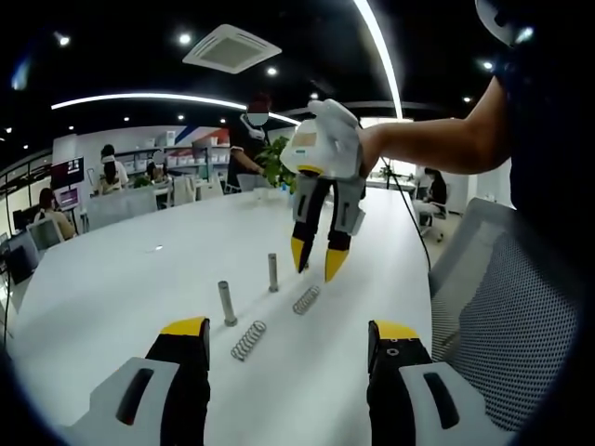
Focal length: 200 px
Q: How far away from the viewer does point (307, 211) sit?
A: 24.3 centimeters.
Q: For this image, determine the depth of point (204, 203).
A: 103.4 centimeters.
Q: In this image, which is closer: point (432, 257) or point (195, 157)?
A: Point (432, 257).
Q: I need to know which of point (231, 200) and point (393, 334) is farther from the camera.
A: Point (231, 200).
